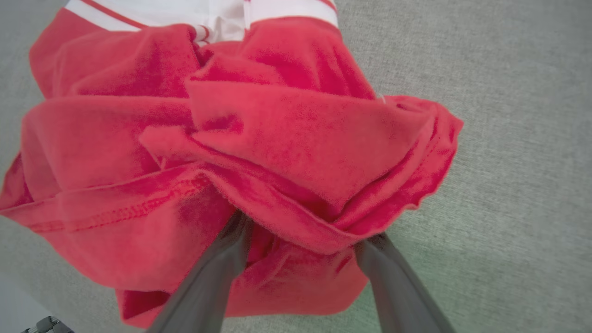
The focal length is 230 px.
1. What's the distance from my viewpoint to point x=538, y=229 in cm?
11.2 centimeters
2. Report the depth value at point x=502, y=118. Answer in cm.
12.8 centimeters
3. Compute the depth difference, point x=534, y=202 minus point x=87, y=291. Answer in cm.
-4.4 centimeters
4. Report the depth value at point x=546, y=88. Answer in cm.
12.9 centimeters
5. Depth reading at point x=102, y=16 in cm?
13.2 centimeters
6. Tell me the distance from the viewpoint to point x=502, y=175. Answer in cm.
12.1 centimeters
